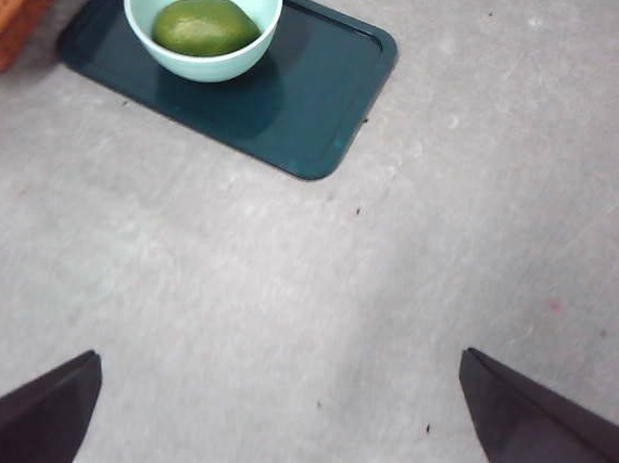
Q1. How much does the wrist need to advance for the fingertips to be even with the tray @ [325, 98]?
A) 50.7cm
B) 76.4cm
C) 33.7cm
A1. C

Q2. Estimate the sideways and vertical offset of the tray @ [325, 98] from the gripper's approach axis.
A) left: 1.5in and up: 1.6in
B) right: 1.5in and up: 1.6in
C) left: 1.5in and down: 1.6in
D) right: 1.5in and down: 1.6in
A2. B

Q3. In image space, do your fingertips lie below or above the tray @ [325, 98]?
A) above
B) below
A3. B

